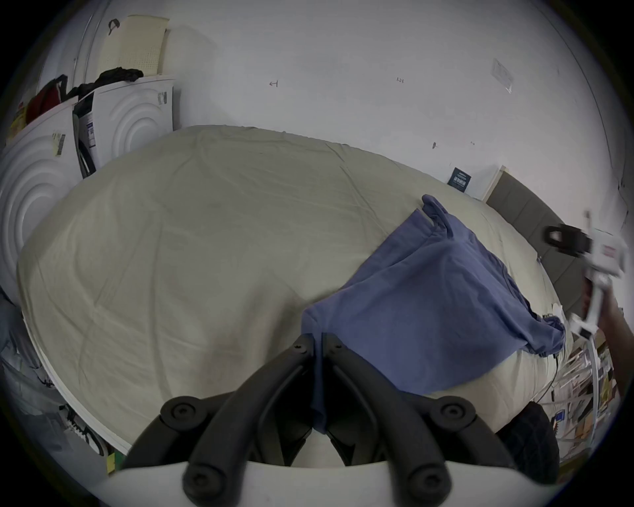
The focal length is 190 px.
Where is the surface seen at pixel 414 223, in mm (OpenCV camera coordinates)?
(207, -66, 360)

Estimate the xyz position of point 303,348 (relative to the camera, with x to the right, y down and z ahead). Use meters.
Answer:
(-0.007, 0.047, 0.087)

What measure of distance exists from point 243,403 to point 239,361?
0.369 feet

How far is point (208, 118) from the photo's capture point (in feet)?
2.716

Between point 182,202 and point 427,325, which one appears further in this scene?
point 182,202

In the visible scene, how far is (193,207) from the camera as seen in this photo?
0.850 feet

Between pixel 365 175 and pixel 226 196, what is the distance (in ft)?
1.336

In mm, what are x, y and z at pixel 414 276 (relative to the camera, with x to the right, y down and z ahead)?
(142, 32, 248)

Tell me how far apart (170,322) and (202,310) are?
1.53 inches

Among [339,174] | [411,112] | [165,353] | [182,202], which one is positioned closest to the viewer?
[165,353]

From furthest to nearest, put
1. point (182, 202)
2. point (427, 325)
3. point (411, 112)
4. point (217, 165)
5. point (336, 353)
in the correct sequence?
1. point (411, 112)
2. point (217, 165)
3. point (182, 202)
4. point (427, 325)
5. point (336, 353)

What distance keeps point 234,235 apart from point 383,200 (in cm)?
34.1

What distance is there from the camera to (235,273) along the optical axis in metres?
0.200

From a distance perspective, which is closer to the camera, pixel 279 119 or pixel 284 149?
pixel 284 149

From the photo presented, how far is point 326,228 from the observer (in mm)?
288

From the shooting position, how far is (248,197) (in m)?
0.305

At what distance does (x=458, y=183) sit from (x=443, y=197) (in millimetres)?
679

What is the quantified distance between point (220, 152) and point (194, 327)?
49.9 cm

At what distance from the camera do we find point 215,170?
35.9 centimetres

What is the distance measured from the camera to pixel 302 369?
7.3 cm

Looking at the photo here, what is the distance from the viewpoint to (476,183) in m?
0.988

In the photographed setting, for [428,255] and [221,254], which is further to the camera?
[428,255]

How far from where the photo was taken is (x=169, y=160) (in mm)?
373
